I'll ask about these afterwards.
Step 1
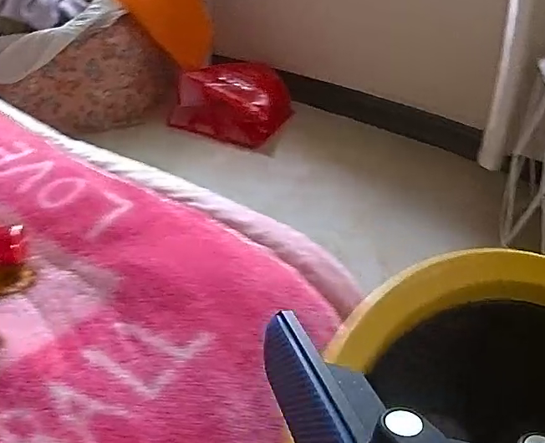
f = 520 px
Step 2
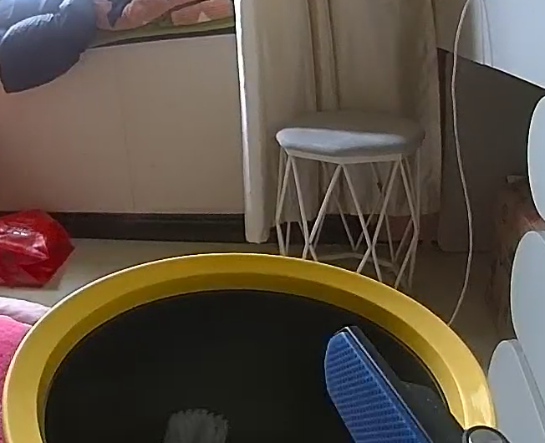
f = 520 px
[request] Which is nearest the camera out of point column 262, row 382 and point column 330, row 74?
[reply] point column 262, row 382
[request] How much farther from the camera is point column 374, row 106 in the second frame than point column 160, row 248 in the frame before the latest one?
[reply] 1.02 m
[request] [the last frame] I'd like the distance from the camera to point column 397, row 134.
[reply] 1.11 m
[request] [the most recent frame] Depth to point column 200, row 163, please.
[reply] 1.56 m
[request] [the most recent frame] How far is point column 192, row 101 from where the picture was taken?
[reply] 1.48 m
